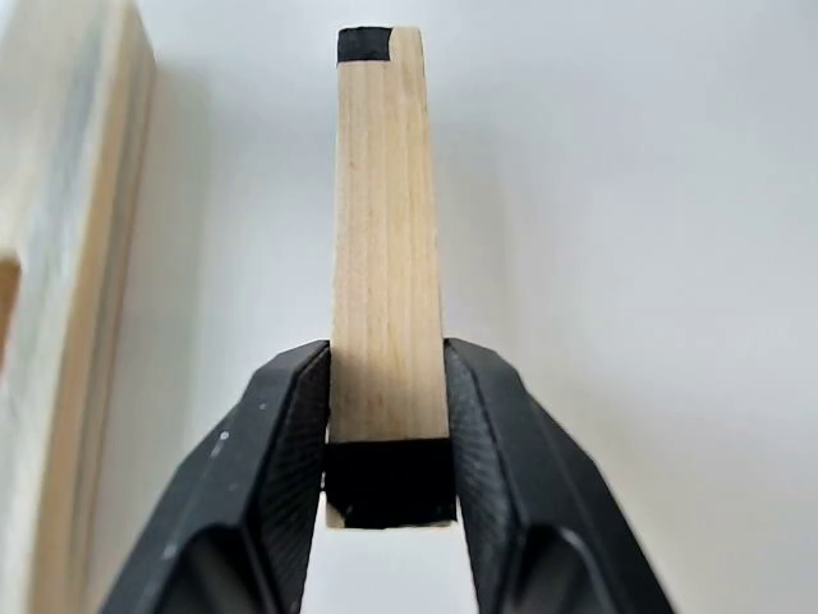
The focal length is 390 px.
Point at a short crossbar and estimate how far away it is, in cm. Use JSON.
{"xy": [385, 192], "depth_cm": 10.9}
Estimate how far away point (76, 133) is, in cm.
13.4
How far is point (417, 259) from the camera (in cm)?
10.3
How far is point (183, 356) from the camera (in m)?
0.134
